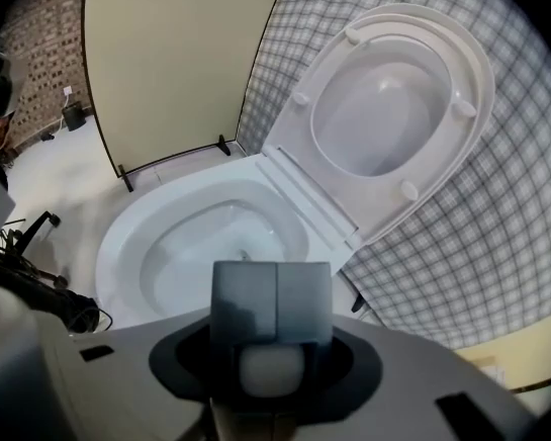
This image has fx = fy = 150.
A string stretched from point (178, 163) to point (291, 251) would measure 36 inches.
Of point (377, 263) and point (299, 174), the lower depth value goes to point (299, 174).
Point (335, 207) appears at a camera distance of 14 inches.
